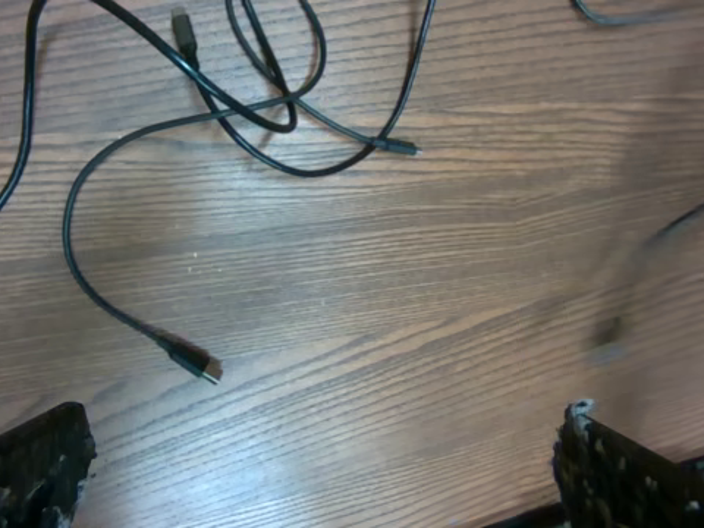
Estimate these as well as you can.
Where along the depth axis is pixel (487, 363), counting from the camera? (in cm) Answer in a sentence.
That's 41.0 centimetres.
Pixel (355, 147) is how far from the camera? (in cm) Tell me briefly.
Close to 34.4 centimetres.
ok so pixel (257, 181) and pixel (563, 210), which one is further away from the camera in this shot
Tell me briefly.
Pixel (563, 210), I'd say.
